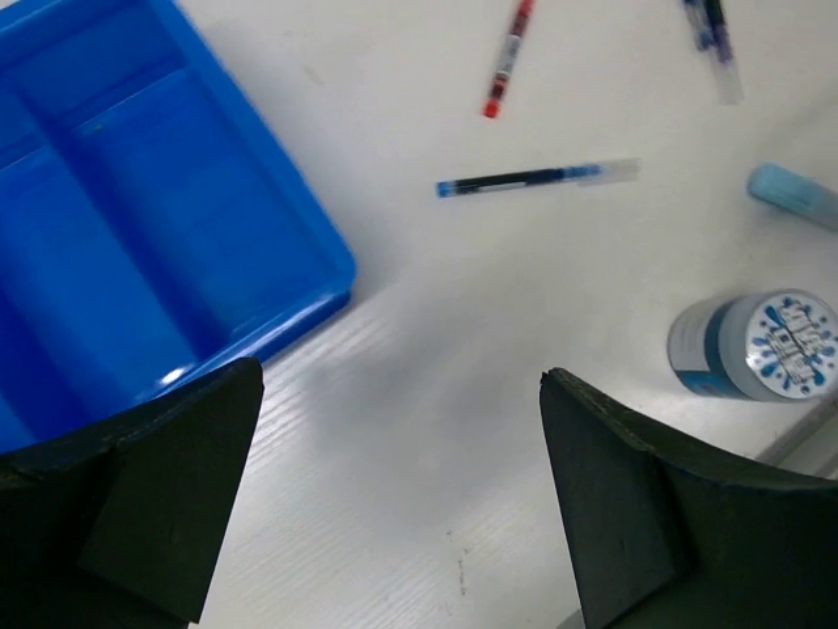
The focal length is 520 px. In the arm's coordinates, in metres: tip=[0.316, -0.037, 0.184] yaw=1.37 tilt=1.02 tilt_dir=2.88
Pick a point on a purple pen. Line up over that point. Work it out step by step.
Purple pen: at (720, 42)
Where the gripper would land: (382, 383)
Offset right in the picture: about 0.239 m
Offset up in the picture: about 0.247 m
Picture right, in the arm's axes = (cos(yaw), sin(yaw)) = (cos(1.37), sin(1.37)) = (0.199, 0.980)
Picture up, in the arm's axes = (-sin(yaw), cos(yaw)) = (-0.980, 0.199)
Move = offset right * picture right + offset up * picture up = 0.239 * (0.199, 0.980) + 0.247 * (-0.980, 0.199) = (-0.194, 0.283) m
Target = tip + move = (0.316, -0.037) + (-0.194, 0.283) = (0.122, 0.246) m
Length of the move = sqrt((-0.194)^2 + 0.283^2) = 0.343 m
Lined up before moving (within 0.02 m)? 0.343 >= 0.02, so no
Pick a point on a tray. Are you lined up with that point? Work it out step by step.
Tray: at (197, 223)
Where the gripper would land: (382, 383)
Offset right in the picture: about -0.115 m
Offset up in the picture: about 0.096 m
Picture right, in the arm's axes = (cos(yaw), sin(yaw)) = (cos(1.37), sin(1.37)) = (0.199, 0.980)
Picture up, in the arm's axes = (-sin(yaw), cos(yaw)) = (-0.980, 0.199)
Move = offset right * picture right + offset up * picture up = -0.115 * (0.199, 0.980) + 0.096 * (-0.980, 0.199) = (-0.117, -0.094) m
Target = tip + move = (0.316, -0.037) + (-0.117, -0.094) = (0.199, -0.131) m
Length of the move = sqrt((-0.117)^2 + (-0.094)^2) = 0.150 m
Lined up (within 0.02 m)? 0.150 >= 0.02, so no
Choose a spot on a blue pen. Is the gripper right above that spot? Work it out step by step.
Blue pen: at (537, 177)
Where the gripper would land: (382, 383)
Offset right in the picture: about 0.100 m
Offset up in the picture: about 0.137 m
Picture right, in the arm's axes = (cos(yaw), sin(yaw)) = (cos(1.37), sin(1.37)) = (0.199, 0.980)
Picture up, in the arm's axes = (-sin(yaw), cos(yaw)) = (-0.980, 0.199)
Move = offset right * picture right + offset up * picture up = 0.100 * (0.199, 0.980) + 0.137 * (-0.980, 0.199) = (-0.114, 0.125) m
Target = tip + move = (0.316, -0.037) + (-0.114, 0.125) = (0.202, 0.088) m
Length of the move = sqrt((-0.114)^2 + 0.125^2) = 0.169 m
Lined up (within 0.02 m)? 0.169 >= 0.02, so no
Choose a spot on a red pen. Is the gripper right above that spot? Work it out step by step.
Red pen: at (510, 59)
Where the gripper would land: (382, 383)
Offset right in the picture: about 0.081 m
Offset up in the picture: about 0.219 m
Picture right, in the arm's axes = (cos(yaw), sin(yaw)) = (cos(1.37), sin(1.37)) = (0.199, 0.980)
Picture up, in the arm's axes = (-sin(yaw), cos(yaw)) = (-0.980, 0.199)
Move = offset right * picture right + offset up * picture up = 0.081 * (0.199, 0.980) + 0.219 * (-0.980, 0.199) = (-0.199, 0.123) m
Target = tip + move = (0.316, -0.037) + (-0.199, 0.123) = (0.117, 0.086) m
Length of the move = sqrt((-0.199)^2 + 0.123^2) = 0.234 m
Lined up (within 0.02 m)? 0.234 >= 0.02, so no
